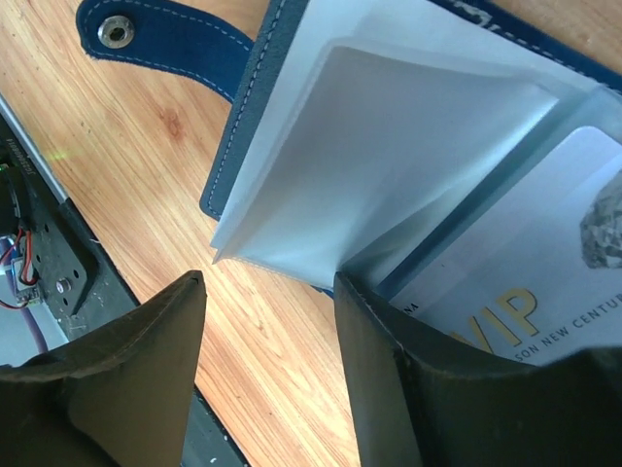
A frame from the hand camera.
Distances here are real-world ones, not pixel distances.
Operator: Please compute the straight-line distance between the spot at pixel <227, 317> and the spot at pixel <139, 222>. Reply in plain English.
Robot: Approximately 0.074 m.
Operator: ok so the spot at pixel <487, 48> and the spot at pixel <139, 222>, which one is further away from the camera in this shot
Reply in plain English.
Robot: The spot at pixel <139, 222> is deeper.
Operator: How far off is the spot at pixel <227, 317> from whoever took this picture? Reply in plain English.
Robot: Its depth is about 0.203 m.
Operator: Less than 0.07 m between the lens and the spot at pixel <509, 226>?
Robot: no
